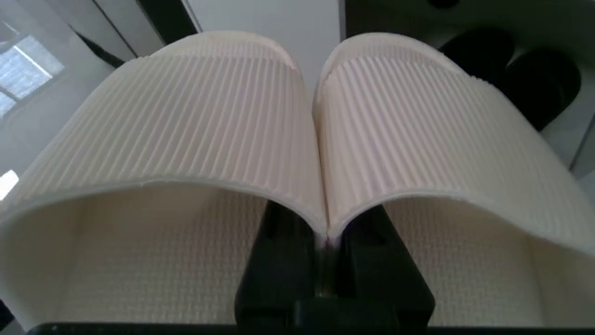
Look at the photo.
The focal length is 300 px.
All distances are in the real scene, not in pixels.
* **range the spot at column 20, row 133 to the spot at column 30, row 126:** 0.05 m.
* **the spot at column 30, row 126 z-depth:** 1.28 m.
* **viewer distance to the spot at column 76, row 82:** 1.38 m.
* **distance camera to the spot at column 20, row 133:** 1.25 m.
